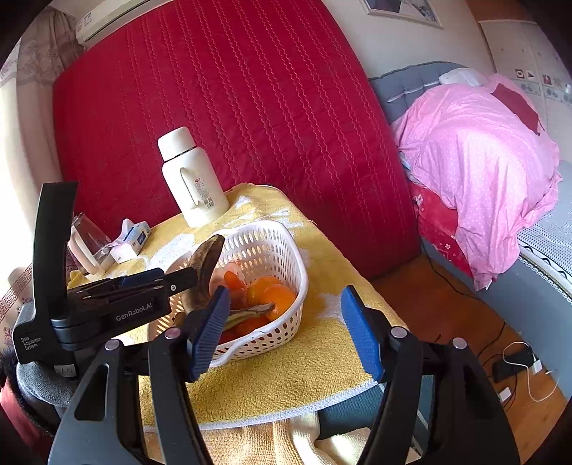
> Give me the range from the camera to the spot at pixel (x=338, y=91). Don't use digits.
Eight hundred sixty-two millimetres.
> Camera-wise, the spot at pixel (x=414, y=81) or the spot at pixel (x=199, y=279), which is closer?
The spot at pixel (x=199, y=279).
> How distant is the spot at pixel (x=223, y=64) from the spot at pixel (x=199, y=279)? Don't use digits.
One thousand twenty-five millimetres.
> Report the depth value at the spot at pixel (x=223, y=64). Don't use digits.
Seven hundred seventy-one millimetres.
